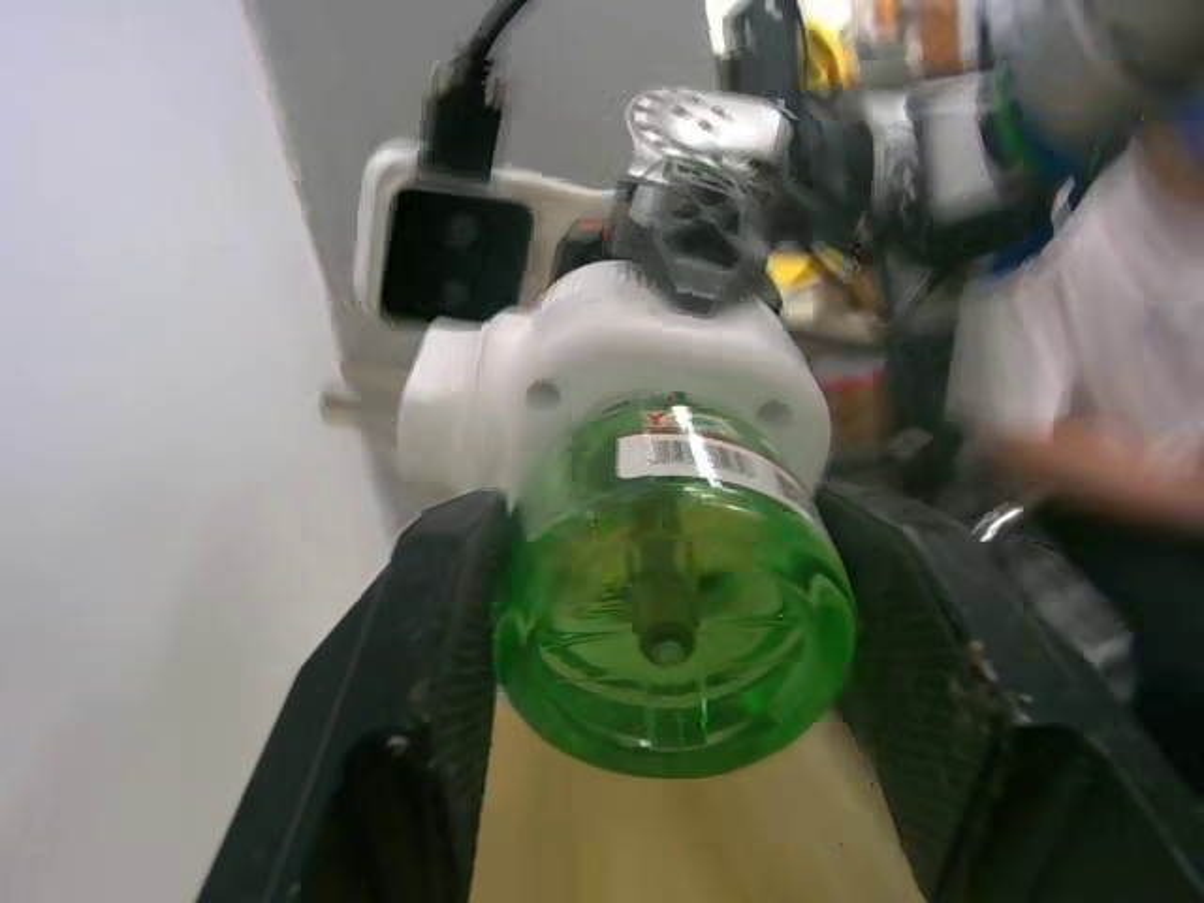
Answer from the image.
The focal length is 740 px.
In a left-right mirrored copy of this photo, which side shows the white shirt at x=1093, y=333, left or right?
left
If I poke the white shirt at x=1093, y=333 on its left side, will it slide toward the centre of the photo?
no
